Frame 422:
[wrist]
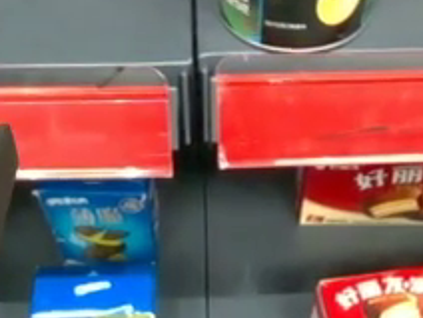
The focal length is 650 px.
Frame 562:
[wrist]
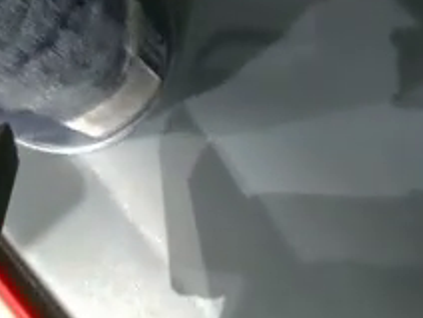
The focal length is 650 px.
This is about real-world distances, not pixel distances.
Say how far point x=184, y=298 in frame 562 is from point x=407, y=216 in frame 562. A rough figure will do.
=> 3 inches.
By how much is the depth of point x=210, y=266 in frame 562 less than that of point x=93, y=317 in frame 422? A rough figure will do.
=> 13 inches.
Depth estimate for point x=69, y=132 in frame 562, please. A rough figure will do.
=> 7 inches.
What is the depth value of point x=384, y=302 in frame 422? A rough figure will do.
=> 22 inches.
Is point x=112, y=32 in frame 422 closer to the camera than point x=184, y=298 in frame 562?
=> No.
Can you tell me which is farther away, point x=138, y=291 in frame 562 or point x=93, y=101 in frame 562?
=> Point x=138, y=291 in frame 562.
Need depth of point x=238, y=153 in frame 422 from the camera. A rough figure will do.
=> 12 inches.
